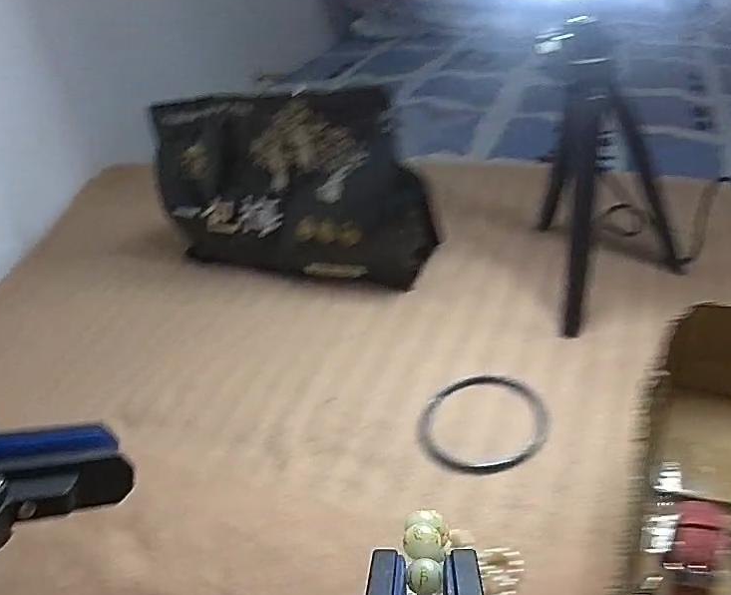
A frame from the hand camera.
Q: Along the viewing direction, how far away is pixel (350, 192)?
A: about 431 mm
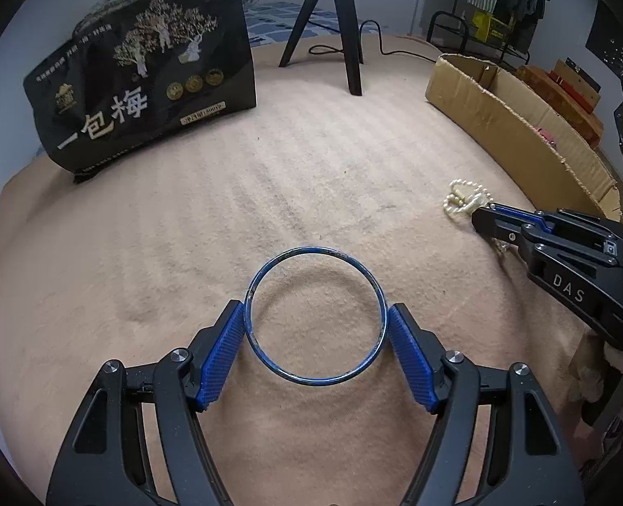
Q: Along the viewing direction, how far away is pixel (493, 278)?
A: about 139 mm
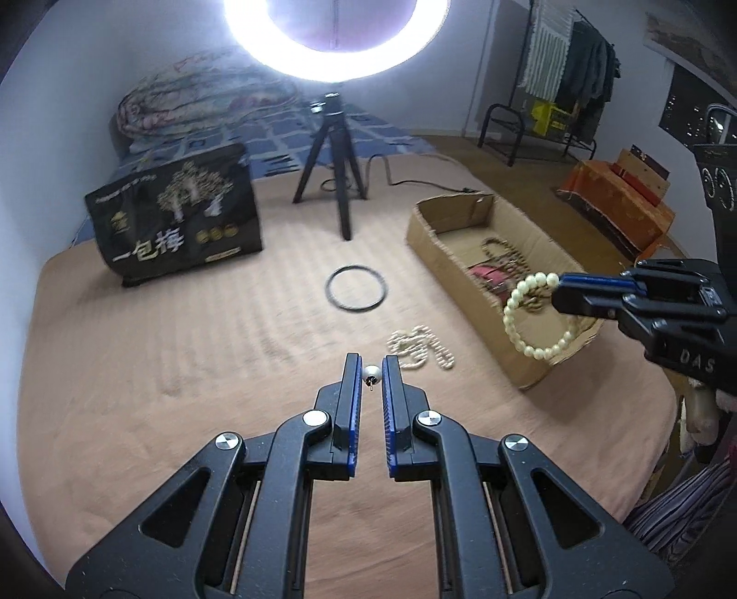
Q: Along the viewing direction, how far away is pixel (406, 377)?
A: about 262 mm
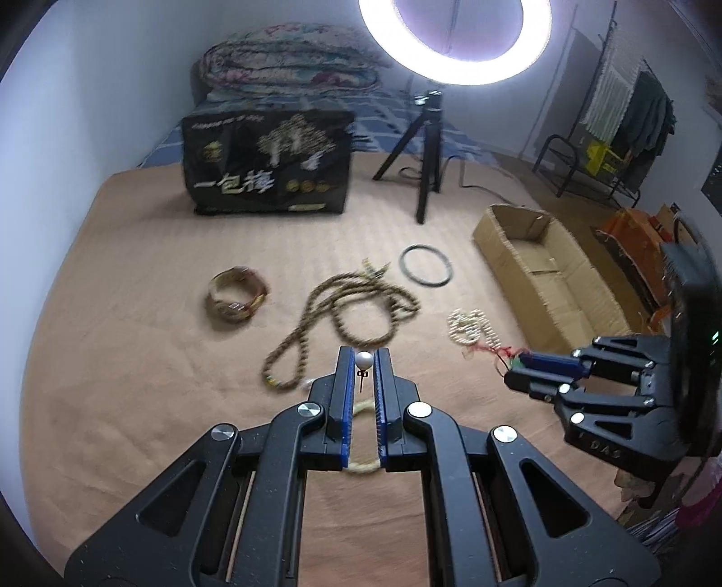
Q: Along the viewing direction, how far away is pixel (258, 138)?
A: about 302 mm
